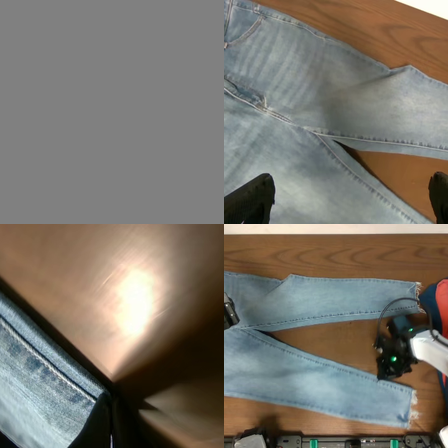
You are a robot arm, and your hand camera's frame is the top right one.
Right or left: which way to slide the gripper toward the jeans seen at (x=276, y=74)?
A. right
B. left
Answer: B. left
How far should the end effector advance along its axis to be level with the jeans seen at (x=276, y=74)?
A. 7.9 inches
B. 13.6 inches
Answer: B. 13.6 inches
